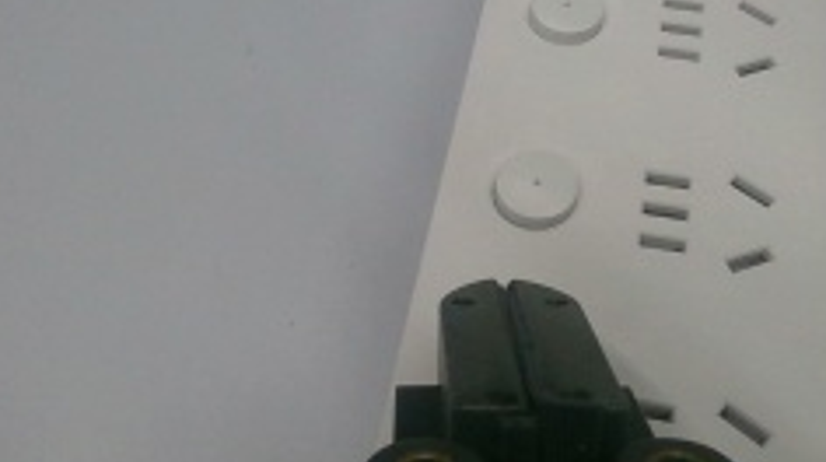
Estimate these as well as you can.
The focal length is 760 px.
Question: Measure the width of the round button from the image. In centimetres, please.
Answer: 1.5 cm

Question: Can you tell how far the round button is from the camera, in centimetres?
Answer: 13.0 cm

